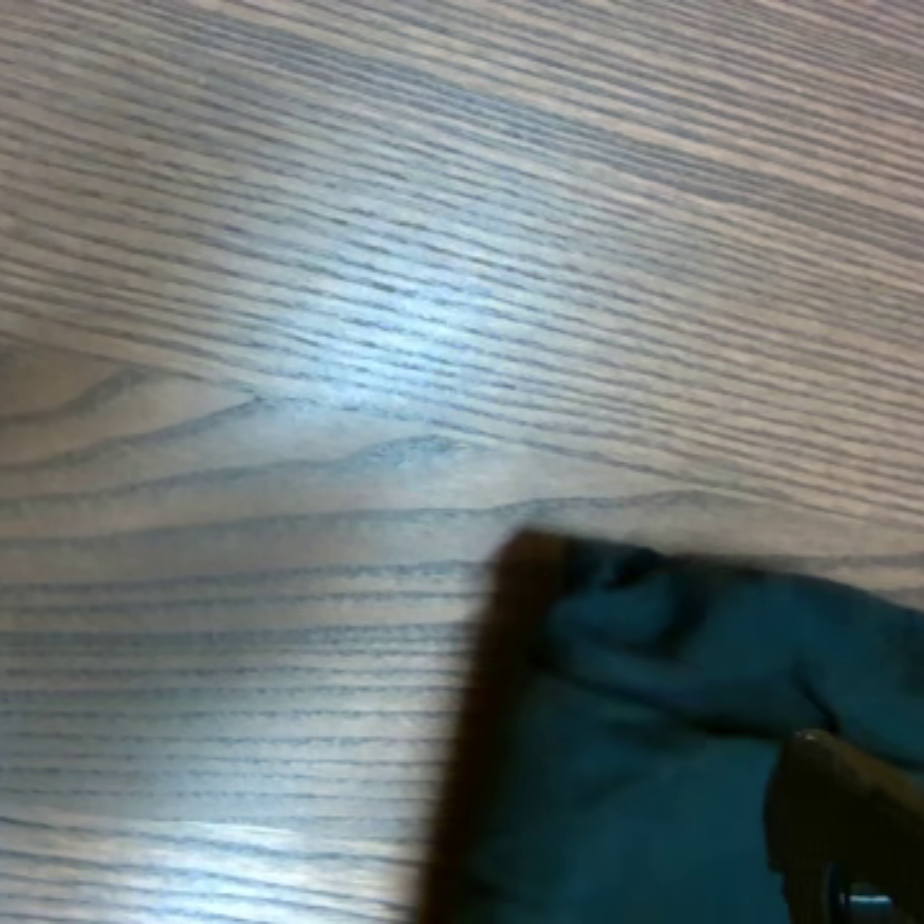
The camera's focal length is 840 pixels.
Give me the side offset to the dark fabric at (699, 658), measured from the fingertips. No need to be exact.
Right by 9 cm

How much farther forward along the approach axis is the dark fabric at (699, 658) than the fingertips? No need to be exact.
13 cm

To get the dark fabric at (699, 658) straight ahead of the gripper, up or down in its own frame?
Down

